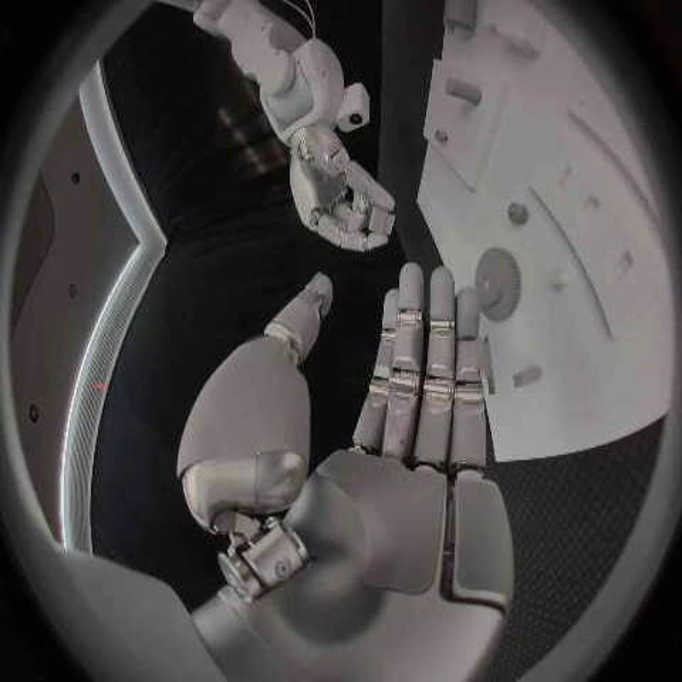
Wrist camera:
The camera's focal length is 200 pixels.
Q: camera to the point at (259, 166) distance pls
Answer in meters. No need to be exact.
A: 1.04 meters
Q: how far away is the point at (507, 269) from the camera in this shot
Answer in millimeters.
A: 136 millimeters
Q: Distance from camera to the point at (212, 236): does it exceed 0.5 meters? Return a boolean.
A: true
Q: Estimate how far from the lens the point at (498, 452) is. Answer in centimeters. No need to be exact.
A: 17 centimeters
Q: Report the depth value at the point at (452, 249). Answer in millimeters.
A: 245 millimeters
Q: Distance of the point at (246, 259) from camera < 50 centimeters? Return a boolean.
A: false
